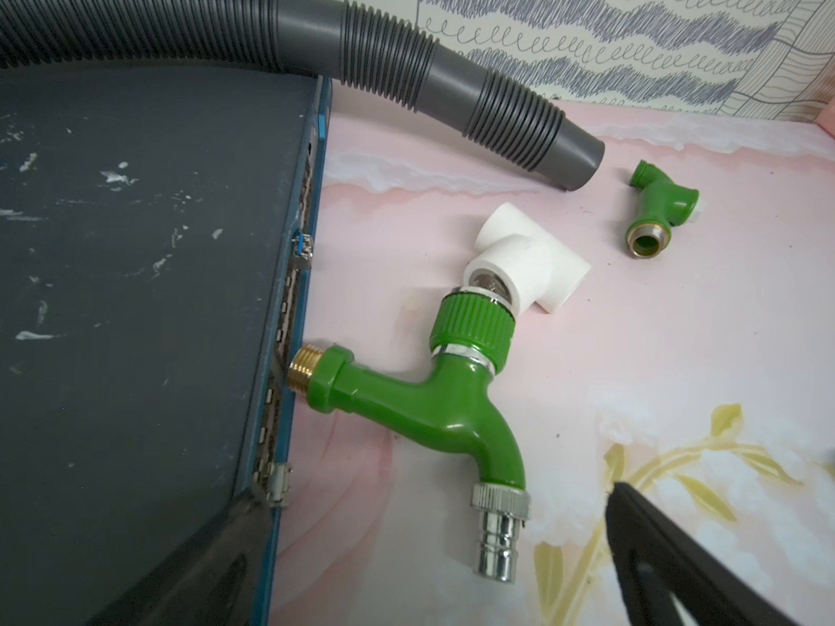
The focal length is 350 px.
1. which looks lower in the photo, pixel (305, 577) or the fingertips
In the photo, pixel (305, 577) appears lower than the fingertips.
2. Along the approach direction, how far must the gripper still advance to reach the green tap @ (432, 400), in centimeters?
Close to 5.3 cm.
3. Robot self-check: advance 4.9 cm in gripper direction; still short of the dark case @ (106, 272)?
yes
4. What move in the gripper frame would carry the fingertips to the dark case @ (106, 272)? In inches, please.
In the gripper frame, the offset from the fingertips to the dark case @ (106, 272) is 5.2 in to the left, 1.4 in up and 2.7 in forward.
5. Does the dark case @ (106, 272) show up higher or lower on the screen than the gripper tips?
In the shot, the dark case @ (106, 272) appears higher than the gripper tips.
